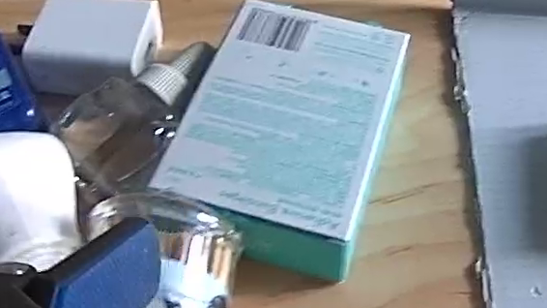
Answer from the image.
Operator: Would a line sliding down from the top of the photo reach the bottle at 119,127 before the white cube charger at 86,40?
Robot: no
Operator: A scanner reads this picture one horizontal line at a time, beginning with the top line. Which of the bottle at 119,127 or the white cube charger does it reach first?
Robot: the white cube charger
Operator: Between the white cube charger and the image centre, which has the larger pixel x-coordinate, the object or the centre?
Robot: the centre
